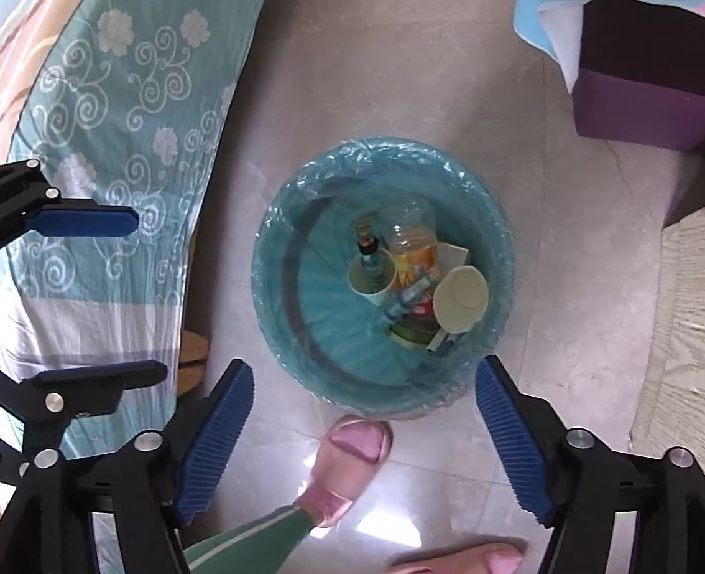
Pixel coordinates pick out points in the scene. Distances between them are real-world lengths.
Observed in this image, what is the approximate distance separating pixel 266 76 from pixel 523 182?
1.842 feet

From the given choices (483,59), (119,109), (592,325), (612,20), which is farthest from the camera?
(483,59)

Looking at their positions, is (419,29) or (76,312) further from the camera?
(419,29)

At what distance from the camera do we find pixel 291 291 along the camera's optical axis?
412mm

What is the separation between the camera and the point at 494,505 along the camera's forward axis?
20.48 inches

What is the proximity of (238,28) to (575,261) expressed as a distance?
702 millimetres

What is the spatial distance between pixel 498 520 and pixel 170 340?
62.8 centimetres

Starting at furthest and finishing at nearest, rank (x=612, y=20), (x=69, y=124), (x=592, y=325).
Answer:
(x=592, y=325)
(x=69, y=124)
(x=612, y=20)

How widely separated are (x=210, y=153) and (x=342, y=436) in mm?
521

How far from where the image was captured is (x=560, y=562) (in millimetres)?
43

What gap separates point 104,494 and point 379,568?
732 mm

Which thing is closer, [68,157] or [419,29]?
[68,157]

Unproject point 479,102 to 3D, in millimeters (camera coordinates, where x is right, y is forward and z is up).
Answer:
(207, 545, 299)

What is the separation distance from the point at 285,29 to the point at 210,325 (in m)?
0.662

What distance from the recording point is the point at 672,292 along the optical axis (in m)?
0.376

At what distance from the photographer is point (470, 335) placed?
0.345 m

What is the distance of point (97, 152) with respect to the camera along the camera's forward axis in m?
0.407

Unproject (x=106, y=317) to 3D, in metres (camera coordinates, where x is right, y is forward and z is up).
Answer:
(-0.356, 0.469, -0.049)

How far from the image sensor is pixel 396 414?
1.028 ft

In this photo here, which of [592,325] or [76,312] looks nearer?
[76,312]

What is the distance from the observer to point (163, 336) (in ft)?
1.895

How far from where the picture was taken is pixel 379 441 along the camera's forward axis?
567 millimetres

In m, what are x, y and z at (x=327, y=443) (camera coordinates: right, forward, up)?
(-0.042, 0.600, -0.261)
